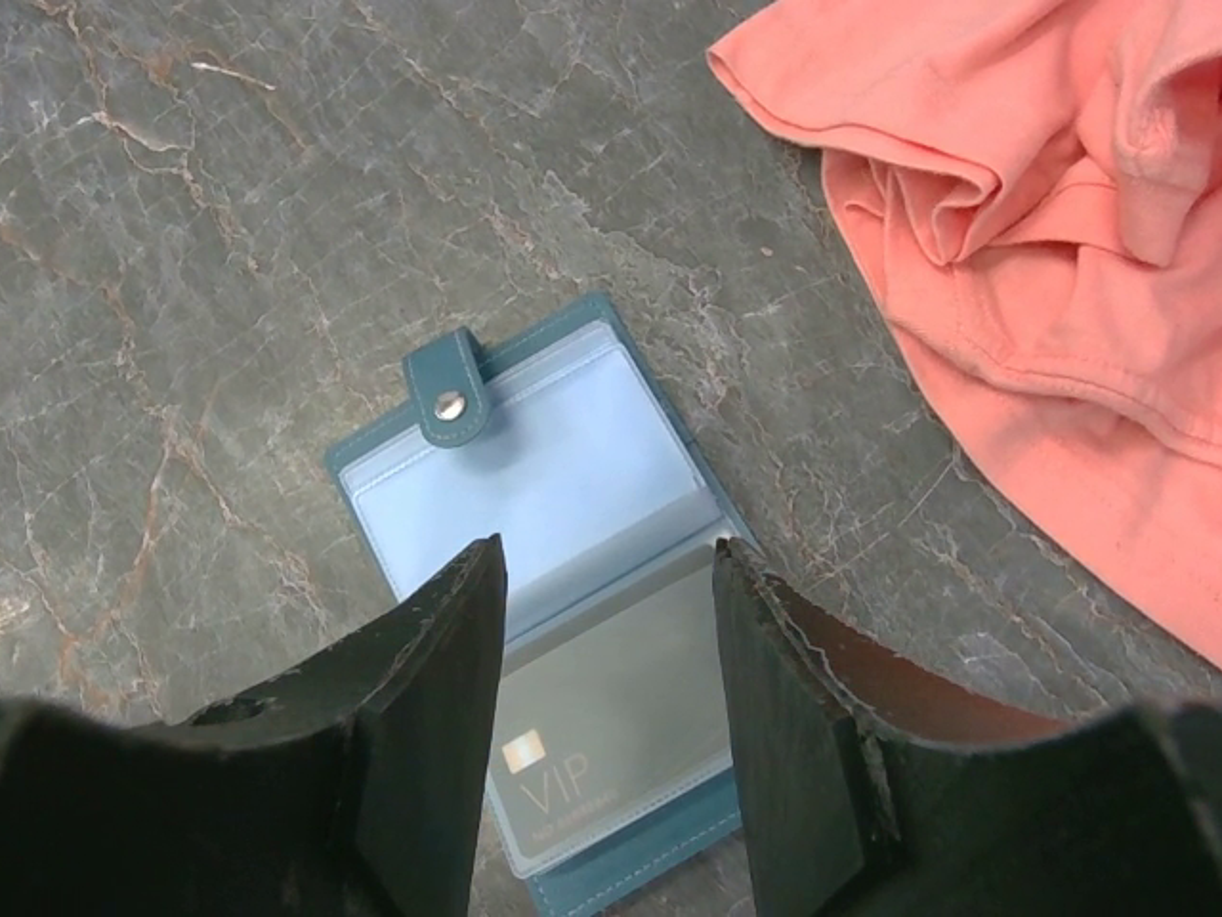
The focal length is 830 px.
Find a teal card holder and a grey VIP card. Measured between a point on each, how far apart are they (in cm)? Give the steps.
Teal card holder: pixel (533, 449), depth ~ 24.8 cm
Grey VIP card: pixel (611, 715), depth ~ 23.0 cm
Gap across the image ~ 7.8 cm
Depth gap = 24.8 - 23.0 = 1.8 cm
Straight-line distance = sqrt(gap across the image**2 + depth gap**2) = sqrt(7.8**2 + 1.8**2) = 8.0 cm
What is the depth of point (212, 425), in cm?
27.1
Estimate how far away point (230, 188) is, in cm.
28.5
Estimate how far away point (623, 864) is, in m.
0.22
